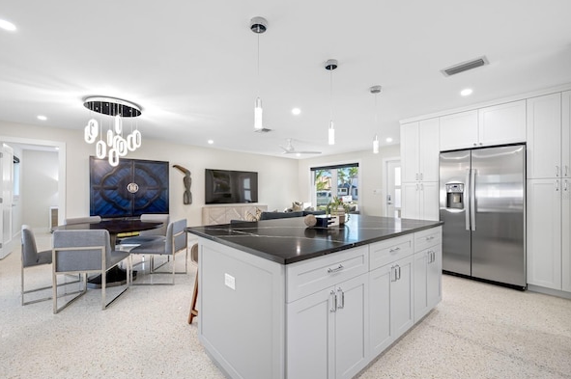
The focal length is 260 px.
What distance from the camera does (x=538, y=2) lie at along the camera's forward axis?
1.78 metres

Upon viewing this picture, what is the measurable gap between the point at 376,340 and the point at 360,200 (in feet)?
20.3

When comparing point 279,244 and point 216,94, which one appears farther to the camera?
point 216,94

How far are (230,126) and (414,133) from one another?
3.20 meters

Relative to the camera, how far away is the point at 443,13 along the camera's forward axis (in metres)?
1.88

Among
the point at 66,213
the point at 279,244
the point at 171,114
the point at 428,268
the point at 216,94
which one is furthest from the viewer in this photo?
the point at 66,213

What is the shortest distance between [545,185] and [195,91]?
4.35 metres

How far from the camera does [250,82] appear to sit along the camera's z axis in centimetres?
299

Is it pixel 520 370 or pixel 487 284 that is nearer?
pixel 520 370

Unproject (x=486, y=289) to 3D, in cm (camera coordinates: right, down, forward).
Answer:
(253, 127, 330)

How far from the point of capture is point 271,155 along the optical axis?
8620 millimetres

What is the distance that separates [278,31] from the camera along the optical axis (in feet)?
6.76

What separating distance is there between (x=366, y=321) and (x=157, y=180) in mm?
5583

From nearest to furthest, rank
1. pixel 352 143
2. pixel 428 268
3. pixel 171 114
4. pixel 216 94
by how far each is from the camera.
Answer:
pixel 428 268 → pixel 216 94 → pixel 171 114 → pixel 352 143

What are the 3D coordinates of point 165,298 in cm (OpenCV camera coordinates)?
(-137, 125, 295)

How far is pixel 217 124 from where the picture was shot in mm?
4777

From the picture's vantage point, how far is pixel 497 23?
198cm

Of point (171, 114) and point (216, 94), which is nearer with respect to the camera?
point (216, 94)

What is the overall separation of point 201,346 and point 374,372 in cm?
130

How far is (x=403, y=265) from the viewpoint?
2100 millimetres

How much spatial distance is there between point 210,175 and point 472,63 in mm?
5969

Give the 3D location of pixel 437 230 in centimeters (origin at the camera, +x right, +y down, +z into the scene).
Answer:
(153, 42, 266)

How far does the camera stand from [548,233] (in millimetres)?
3132
